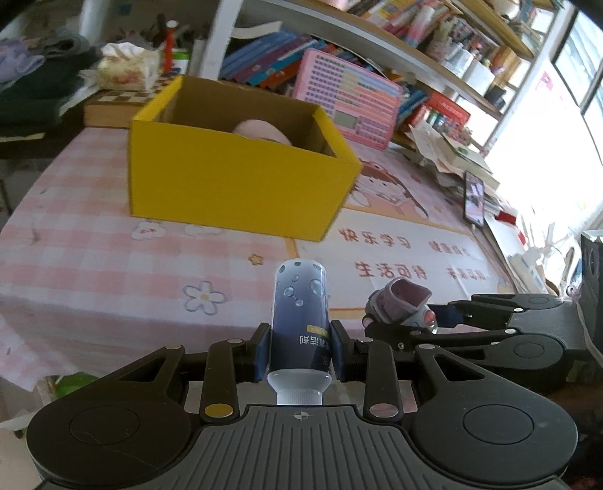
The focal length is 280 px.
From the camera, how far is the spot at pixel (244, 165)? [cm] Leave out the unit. 26.0
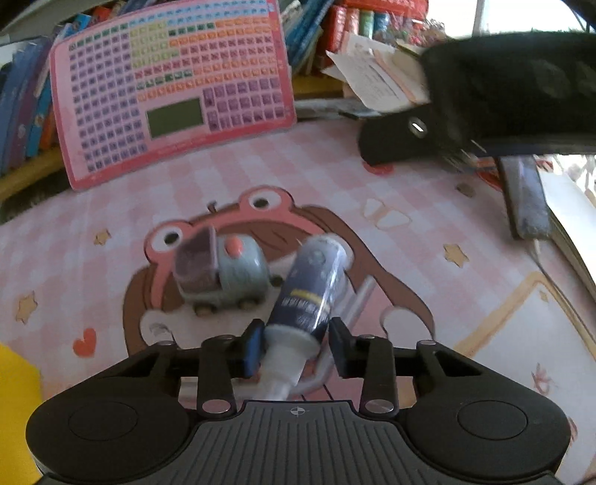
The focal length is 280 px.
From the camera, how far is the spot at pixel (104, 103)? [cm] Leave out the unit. 23.5
